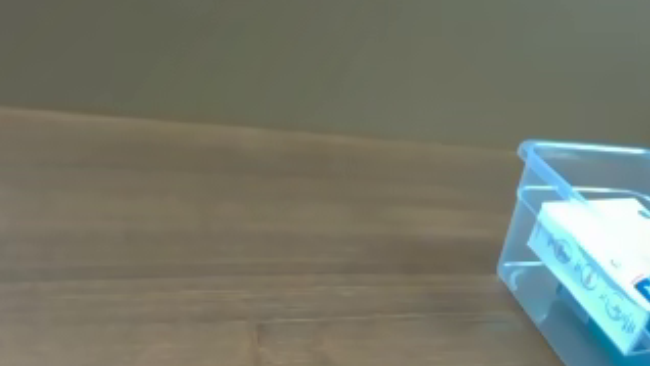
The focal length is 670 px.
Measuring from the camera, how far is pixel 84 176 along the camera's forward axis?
0.50 m

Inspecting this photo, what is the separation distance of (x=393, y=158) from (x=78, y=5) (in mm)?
292

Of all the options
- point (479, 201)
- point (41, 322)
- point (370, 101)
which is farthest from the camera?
point (370, 101)

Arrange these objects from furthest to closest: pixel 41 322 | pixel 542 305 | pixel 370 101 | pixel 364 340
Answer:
pixel 370 101
pixel 542 305
pixel 364 340
pixel 41 322

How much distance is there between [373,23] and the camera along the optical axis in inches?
23.48

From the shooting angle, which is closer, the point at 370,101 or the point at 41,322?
the point at 41,322

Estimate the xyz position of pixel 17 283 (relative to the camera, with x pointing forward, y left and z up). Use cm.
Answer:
(38.6, 17.3, -5.7)

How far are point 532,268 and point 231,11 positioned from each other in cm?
32.6

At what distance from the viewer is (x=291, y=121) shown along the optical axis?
0.63m

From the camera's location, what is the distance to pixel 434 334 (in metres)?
0.40

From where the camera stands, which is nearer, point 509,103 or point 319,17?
point 319,17

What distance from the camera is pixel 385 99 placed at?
25.04 inches

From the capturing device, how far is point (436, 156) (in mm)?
636

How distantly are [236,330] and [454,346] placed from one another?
5.13 inches

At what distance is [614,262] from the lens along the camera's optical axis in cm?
36.3

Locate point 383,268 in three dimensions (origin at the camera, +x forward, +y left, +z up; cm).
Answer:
(45.5, -4.1, -5.9)

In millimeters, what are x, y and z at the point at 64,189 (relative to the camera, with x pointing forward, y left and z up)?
(479, 181, -5)

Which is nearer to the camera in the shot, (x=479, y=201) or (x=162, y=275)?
(x=162, y=275)

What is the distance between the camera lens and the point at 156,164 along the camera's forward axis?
534 mm

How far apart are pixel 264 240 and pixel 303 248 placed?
0.03 m

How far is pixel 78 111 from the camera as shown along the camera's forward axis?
1.939ft

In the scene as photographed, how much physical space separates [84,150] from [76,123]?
0.05 meters

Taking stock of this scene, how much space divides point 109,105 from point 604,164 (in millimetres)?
410
